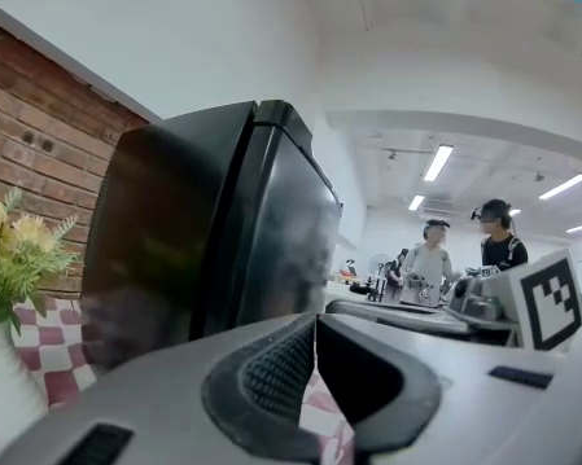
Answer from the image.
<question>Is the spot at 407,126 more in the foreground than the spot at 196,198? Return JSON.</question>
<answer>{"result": false}</answer>
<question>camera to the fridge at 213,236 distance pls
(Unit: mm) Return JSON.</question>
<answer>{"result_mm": 163}</answer>
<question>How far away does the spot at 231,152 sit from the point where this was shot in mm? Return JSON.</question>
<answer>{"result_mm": 171}</answer>
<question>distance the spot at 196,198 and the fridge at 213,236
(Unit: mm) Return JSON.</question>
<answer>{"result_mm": 44}</answer>
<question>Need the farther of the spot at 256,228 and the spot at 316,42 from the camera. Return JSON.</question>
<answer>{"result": "spot at 316,42"}</answer>
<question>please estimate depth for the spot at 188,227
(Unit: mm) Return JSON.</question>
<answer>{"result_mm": 175}</answer>
